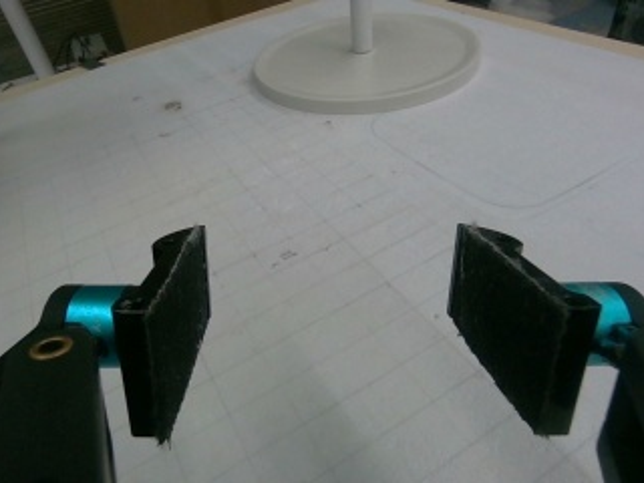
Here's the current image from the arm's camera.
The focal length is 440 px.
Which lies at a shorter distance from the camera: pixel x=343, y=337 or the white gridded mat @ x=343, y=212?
Pixel x=343, y=337
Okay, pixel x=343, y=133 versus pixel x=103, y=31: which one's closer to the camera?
Pixel x=343, y=133
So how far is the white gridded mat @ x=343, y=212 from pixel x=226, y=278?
About 7.9 centimeters
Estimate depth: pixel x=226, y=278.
About 22.8 centimeters
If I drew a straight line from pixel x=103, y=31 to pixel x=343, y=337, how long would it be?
About 233.9 centimeters
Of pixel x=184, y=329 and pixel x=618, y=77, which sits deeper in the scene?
Pixel x=618, y=77
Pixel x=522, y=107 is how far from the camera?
About 32.9 centimeters
